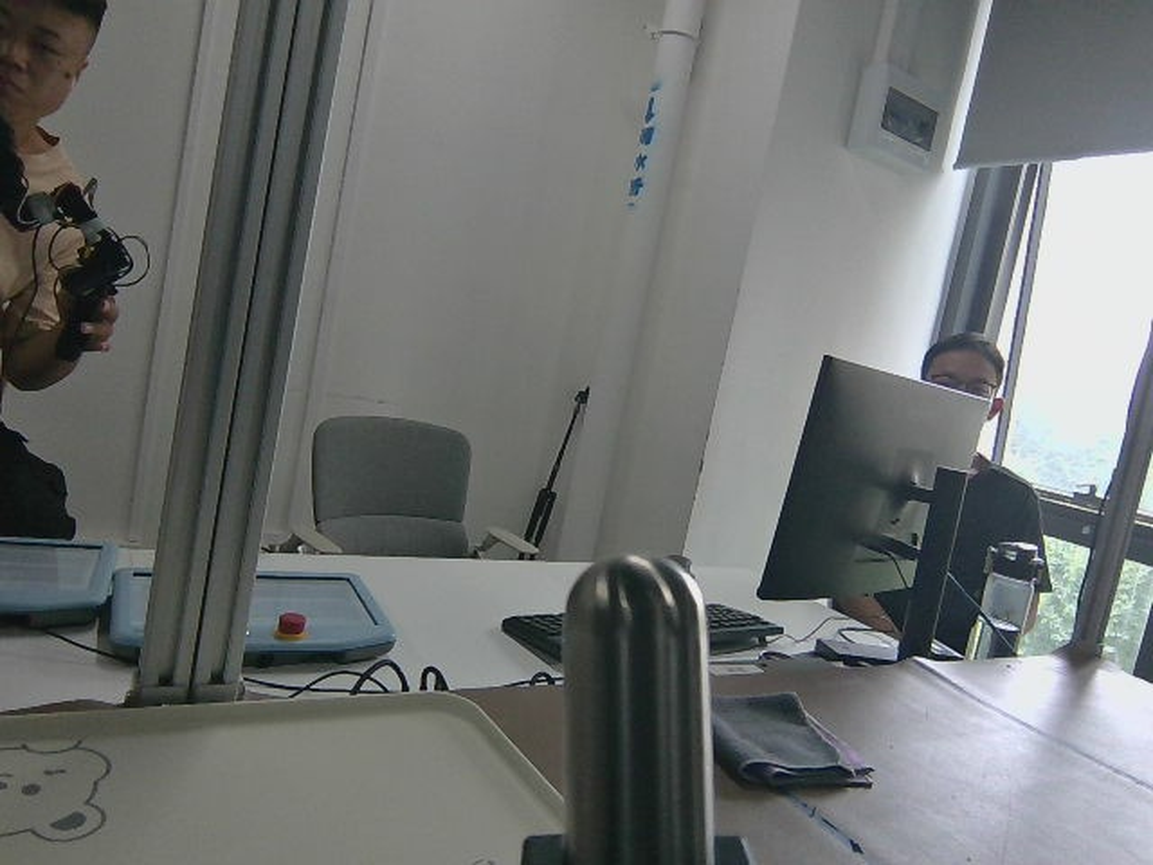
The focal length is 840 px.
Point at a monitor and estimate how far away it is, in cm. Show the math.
Pixel: (887, 446)
Opposite edges: (850, 595), (910, 378)
Size in the image = sqrt((910 - 850)^2 + (595 - 378)^2) = 225 px
Real size ≈ 31.6 cm
Distance = focal length * real size / size in the image = 840 * 31.6 / 225 = 118.0 cm
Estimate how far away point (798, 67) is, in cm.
235.2
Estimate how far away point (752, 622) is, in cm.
130.9
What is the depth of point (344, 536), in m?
2.032
